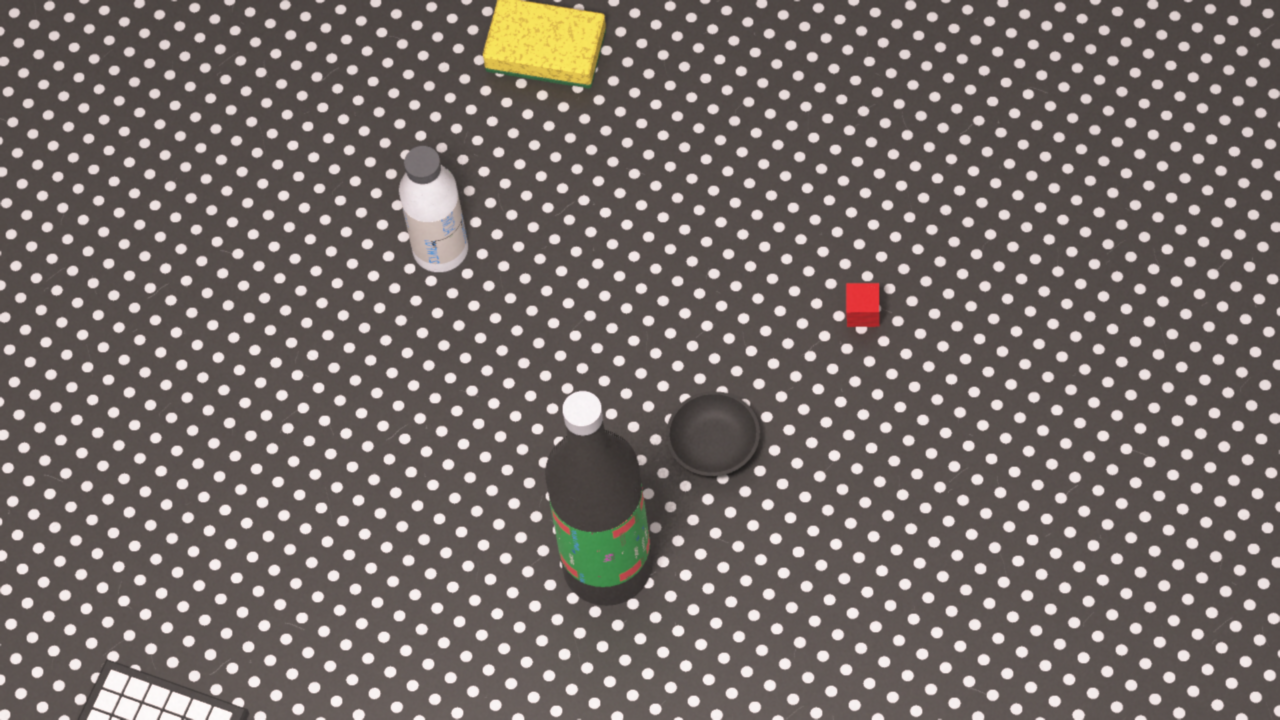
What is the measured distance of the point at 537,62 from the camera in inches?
150.51

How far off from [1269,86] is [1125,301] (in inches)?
9.84

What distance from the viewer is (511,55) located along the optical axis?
3828mm

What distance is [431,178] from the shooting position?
363.9 cm

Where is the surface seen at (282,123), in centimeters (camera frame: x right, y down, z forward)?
(-31.9, -21.1, 384.3)

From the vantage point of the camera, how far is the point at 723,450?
12.038 ft

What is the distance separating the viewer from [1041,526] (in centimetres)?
362.5

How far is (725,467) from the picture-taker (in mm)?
3658

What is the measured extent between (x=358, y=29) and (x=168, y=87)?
178mm

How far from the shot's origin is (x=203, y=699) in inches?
141.12

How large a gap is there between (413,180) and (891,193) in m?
0.432

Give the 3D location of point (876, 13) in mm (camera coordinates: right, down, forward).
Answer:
(212, -310, 3858)

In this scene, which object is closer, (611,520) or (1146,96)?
(611,520)

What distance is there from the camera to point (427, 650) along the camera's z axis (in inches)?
142.02

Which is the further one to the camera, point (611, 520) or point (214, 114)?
point (214, 114)

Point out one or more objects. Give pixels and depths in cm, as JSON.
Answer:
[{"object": "bowl", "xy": [712, 433], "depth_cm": 367.7}, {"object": "sponge", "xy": [544, 42], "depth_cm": 383.2}]

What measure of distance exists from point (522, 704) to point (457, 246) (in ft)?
1.382
